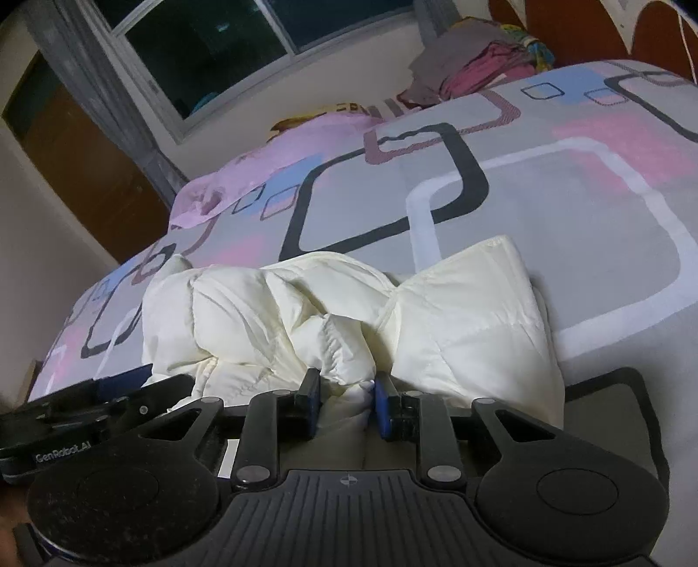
> Check: point x=254, y=35 nearer than 110 inches to camera?
yep
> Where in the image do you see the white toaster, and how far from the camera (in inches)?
I don't see any white toaster in this image.
> Point to a bed, then give the depth in inches.
x=567, y=210, 9.1 inches
> what depth is point x=616, y=369 at
Report lengths in inches.
approx. 5.6 inches
